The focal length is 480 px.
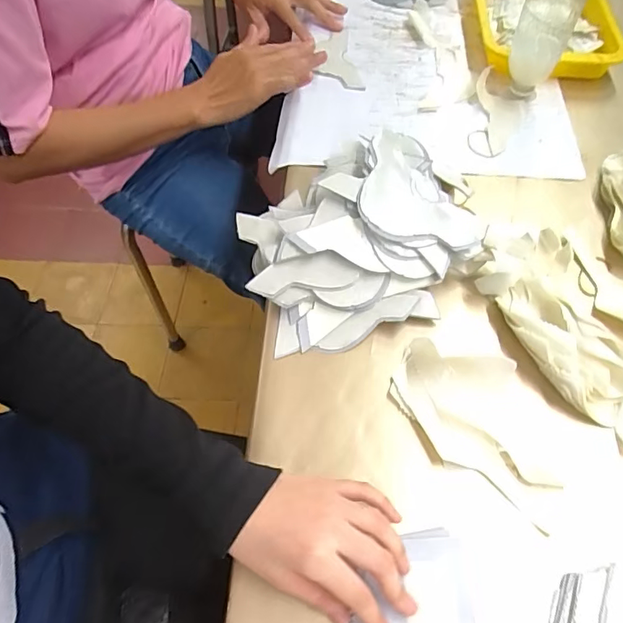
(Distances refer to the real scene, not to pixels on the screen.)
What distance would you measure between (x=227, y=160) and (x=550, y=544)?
0.685m

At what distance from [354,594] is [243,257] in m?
0.593

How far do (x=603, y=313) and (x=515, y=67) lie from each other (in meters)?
0.326

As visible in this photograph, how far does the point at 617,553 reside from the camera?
0.341m

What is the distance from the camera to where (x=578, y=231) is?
0.485 m

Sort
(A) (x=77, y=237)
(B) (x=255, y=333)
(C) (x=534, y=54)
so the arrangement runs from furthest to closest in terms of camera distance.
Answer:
(A) (x=77, y=237)
(B) (x=255, y=333)
(C) (x=534, y=54)

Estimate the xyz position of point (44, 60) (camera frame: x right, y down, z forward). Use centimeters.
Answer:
(-28.6, -27.3, 55.4)

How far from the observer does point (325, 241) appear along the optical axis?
0.451 m

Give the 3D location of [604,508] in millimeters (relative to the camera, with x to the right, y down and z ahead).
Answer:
(234, 157, 359)

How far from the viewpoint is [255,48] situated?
65.1cm

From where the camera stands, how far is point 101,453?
36.3 centimetres

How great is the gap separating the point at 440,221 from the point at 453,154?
16.3 cm

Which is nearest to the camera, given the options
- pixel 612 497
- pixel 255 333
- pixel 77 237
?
pixel 612 497

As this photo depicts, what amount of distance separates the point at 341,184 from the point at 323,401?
207 millimetres

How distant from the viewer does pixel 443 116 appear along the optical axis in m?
0.592

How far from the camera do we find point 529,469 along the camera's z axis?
0.376 metres

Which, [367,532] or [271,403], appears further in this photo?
[271,403]

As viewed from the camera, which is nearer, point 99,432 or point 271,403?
point 99,432

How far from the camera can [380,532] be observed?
0.331 meters

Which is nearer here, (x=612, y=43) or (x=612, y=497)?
(x=612, y=497)

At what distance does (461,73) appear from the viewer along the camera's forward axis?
2.058 feet

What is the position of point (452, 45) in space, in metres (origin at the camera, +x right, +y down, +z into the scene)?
(0.199, -0.372, 0.652)

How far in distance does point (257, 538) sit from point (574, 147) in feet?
1.778
